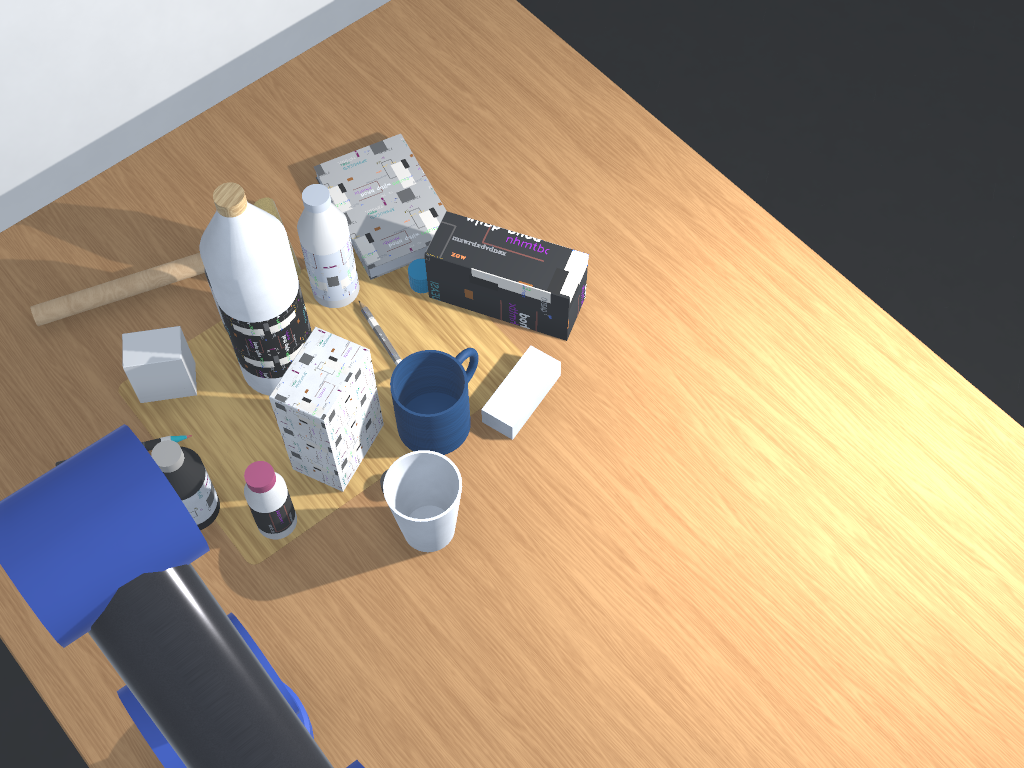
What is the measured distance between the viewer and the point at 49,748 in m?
2.105

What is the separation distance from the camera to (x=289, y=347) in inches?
57.08

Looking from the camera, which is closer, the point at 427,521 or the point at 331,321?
the point at 427,521

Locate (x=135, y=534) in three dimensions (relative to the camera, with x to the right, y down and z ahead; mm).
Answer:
(-253, 101, 899)

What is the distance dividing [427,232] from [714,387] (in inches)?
15.34

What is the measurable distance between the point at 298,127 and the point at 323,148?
49 mm

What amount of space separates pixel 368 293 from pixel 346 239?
0.113 m

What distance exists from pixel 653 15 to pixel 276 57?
122.4 cm

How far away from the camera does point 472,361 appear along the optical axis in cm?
148.8

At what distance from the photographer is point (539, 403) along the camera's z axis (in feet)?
4.972

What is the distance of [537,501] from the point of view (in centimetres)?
145.5

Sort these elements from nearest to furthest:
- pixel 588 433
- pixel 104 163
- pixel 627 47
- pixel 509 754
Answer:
pixel 509 754
pixel 588 433
pixel 104 163
pixel 627 47

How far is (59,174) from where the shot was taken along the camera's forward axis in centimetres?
177.1

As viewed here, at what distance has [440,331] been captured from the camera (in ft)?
5.135

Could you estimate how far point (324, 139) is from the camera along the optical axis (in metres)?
1.713

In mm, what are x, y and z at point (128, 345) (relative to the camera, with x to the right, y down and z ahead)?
(-419, -42, 1464)

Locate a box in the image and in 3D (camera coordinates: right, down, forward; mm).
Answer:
[506, 275], at (-6, -121, 1497)

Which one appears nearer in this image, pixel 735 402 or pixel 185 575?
pixel 185 575
